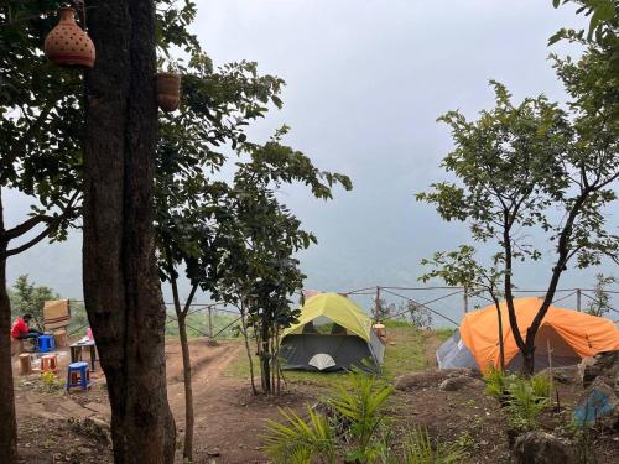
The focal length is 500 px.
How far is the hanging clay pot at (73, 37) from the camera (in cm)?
243.8
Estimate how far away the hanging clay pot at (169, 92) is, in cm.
278.0
